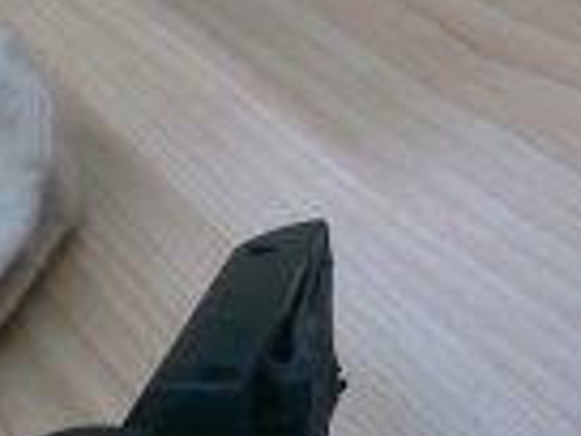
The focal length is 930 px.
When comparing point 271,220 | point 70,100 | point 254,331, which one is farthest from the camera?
point 70,100

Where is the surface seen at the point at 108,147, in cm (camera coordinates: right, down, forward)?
(-3.5, -1.4, 19.5)

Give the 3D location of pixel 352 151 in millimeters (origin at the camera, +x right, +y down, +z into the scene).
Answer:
(13, -13, 186)

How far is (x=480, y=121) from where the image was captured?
7.32 inches

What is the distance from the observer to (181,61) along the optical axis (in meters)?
0.208

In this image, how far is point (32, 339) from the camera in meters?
0.168

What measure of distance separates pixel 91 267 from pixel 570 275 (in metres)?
0.086

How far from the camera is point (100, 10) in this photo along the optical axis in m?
0.222

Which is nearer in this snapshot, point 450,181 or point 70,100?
point 450,181

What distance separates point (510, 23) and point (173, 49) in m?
0.075

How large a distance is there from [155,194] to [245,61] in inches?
1.53

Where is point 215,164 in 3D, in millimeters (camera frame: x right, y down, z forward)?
(-14, -10, 188)

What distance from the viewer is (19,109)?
0.170m

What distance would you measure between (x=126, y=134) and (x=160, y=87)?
0.014 m

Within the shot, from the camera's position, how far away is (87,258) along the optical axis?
0.178m

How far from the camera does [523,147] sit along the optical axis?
0.181 metres

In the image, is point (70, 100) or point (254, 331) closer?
point (254, 331)

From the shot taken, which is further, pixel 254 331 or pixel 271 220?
pixel 271 220

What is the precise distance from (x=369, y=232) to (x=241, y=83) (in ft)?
0.161

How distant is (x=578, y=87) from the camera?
189 mm

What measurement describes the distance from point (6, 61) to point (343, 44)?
6.9 centimetres

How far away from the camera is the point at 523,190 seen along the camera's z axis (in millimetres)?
174

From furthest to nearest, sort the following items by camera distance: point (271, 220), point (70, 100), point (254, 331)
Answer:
point (70, 100) → point (271, 220) → point (254, 331)
